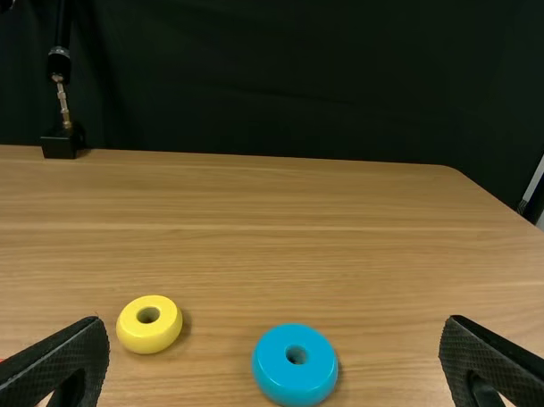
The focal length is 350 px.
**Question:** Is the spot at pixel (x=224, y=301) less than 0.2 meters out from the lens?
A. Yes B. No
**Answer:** B. No

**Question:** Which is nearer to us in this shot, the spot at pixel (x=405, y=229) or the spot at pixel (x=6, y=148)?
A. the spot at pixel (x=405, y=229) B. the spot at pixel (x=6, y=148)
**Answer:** A. the spot at pixel (x=405, y=229)

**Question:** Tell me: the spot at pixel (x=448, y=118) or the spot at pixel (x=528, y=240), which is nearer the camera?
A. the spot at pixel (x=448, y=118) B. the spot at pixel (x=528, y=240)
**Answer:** B. the spot at pixel (x=528, y=240)

